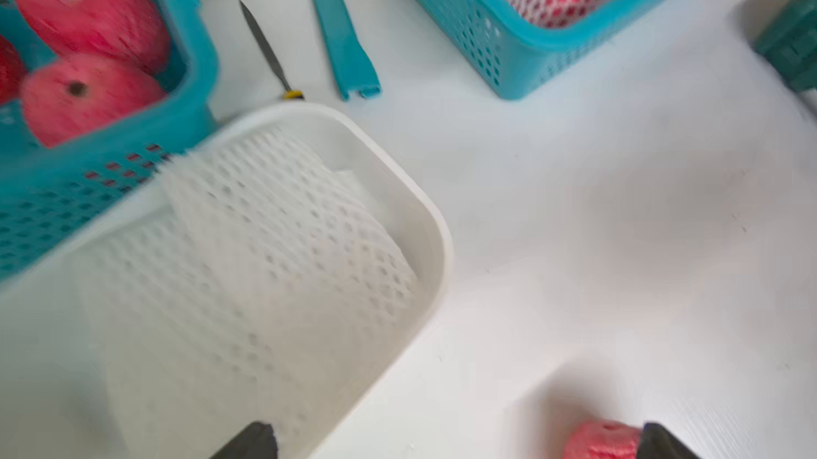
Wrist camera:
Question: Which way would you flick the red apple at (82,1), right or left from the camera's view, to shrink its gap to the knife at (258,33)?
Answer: Right

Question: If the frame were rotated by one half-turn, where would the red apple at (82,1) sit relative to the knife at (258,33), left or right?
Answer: Right

